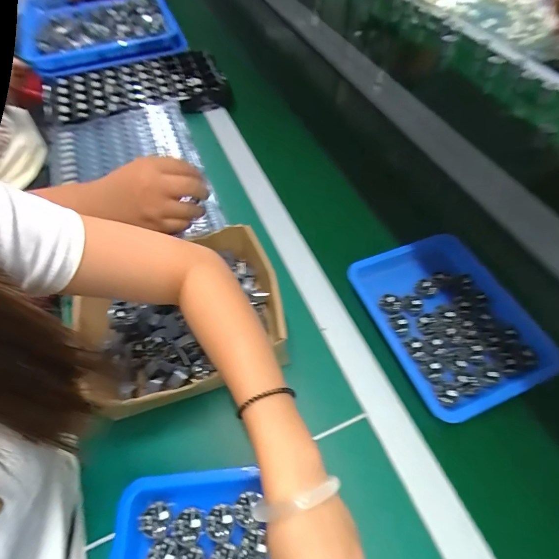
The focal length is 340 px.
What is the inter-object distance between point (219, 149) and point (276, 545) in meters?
0.571

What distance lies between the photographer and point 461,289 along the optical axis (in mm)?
458

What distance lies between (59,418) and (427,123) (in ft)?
2.417

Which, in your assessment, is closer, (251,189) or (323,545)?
(323,545)

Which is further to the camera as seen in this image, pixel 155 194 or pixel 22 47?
pixel 22 47

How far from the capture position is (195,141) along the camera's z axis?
0.626 metres

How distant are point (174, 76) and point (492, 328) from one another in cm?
74.3

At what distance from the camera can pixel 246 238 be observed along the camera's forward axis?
1.412ft

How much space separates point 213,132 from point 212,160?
89 millimetres

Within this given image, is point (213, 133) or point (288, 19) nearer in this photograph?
point (213, 133)

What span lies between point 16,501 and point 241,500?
0.602 ft

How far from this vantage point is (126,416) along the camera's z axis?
37.2 centimetres

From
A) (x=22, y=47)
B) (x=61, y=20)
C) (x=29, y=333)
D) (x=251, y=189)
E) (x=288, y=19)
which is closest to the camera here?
(x=29, y=333)

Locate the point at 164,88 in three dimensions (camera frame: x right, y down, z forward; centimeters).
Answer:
(-23.4, -38.9, 69.5)

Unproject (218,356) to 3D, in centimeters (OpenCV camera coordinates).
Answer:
(-5.2, 6.6, 29.0)

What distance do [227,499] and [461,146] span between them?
0.675 metres

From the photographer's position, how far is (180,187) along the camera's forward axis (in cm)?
41.4

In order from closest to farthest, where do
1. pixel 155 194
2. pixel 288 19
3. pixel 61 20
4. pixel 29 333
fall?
pixel 29 333 → pixel 155 194 → pixel 61 20 → pixel 288 19

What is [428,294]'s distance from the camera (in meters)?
0.457

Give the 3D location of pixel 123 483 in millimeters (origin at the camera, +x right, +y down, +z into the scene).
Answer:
(-158, 207, 347)

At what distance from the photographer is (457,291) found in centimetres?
45.9

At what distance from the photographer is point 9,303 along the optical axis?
0.194m

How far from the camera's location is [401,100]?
720 millimetres
